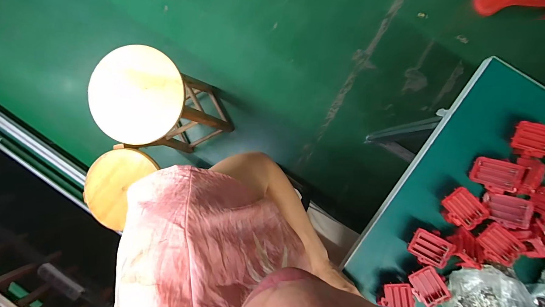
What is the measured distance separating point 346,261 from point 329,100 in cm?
83.4

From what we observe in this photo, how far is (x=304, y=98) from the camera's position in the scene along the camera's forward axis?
1163 millimetres

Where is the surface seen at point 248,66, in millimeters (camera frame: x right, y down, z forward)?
(-125, -450, 1247)

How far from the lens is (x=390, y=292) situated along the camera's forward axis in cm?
44.7

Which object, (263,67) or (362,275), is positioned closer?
(362,275)

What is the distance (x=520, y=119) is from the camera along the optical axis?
0.436 m

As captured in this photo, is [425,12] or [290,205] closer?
[290,205]

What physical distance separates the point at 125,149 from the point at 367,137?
1.018 metres

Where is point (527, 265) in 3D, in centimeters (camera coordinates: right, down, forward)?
(44.9, 19.7, 42.5)

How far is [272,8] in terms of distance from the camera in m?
1.207

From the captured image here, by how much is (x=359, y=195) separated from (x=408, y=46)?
0.755 metres

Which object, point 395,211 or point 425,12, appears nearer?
point 395,211

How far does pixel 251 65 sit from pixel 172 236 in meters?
1.187

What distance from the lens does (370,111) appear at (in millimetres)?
1214

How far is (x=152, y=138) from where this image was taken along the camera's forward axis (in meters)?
0.725

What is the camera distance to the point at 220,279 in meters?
0.189

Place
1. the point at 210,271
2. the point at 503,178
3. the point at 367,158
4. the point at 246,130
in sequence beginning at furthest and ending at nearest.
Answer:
1. the point at 246,130
2. the point at 367,158
3. the point at 503,178
4. the point at 210,271

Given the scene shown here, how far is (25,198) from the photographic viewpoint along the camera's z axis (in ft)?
3.846

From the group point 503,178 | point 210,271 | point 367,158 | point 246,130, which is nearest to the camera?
point 210,271

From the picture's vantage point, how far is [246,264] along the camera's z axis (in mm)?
212

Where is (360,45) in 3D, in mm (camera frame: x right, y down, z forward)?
(419, -515, 1156)

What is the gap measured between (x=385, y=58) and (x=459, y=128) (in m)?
0.912

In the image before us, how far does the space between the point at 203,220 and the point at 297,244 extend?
0.168 meters
